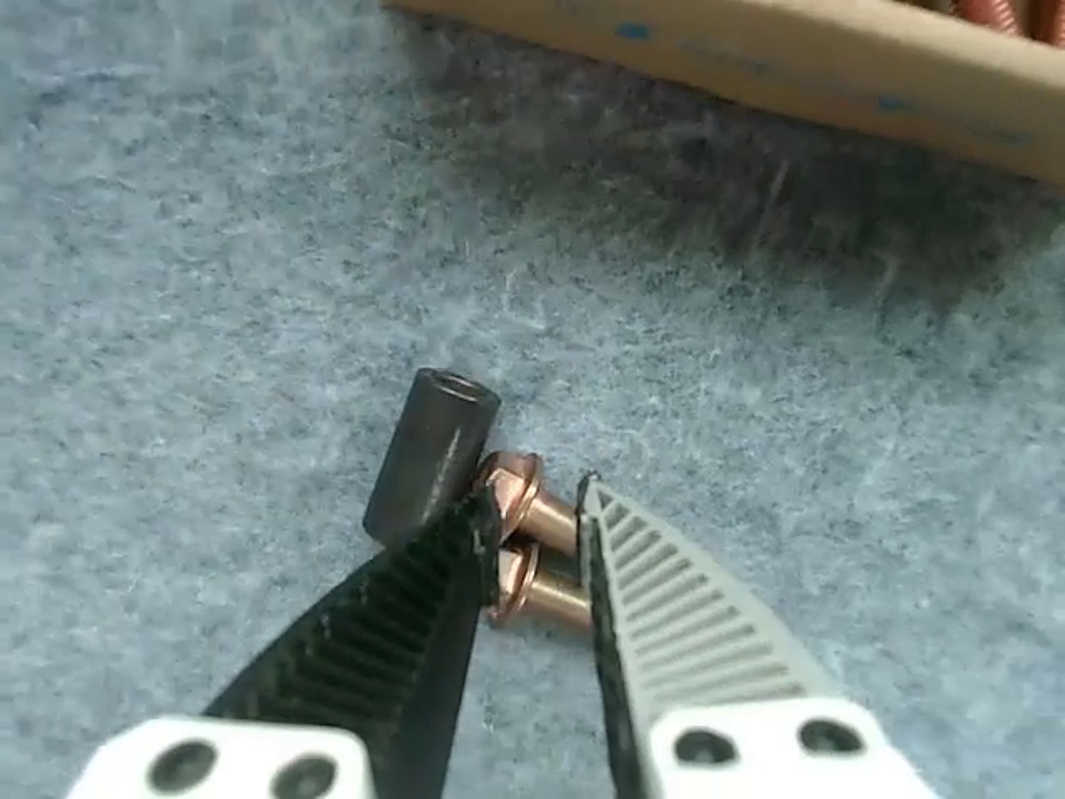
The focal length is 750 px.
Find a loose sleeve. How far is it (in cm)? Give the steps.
Position in the image: (431, 455)
Edge pixels: (387, 446), (471, 478)
Apparent span = √((471 - 387)² + (478 - 446)²) = 90 px
Actual span ≈ 1.8 cm
Distance = focal length × actual span / apparent span = 750 × 1.8 / 90 = 15.0 cm
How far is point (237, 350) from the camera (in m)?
0.154
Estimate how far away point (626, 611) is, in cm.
10.0
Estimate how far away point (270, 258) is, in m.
0.151
